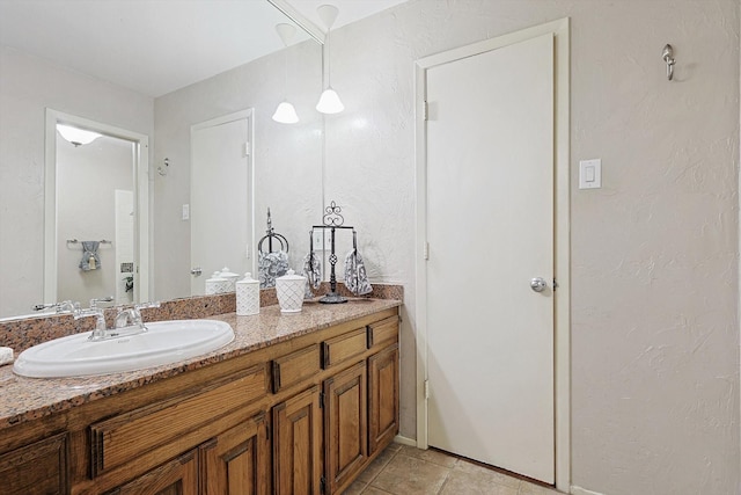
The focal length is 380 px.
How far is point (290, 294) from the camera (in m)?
1.76
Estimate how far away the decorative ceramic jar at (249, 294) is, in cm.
170.2
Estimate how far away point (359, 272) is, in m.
2.11
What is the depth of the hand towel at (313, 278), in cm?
220.5
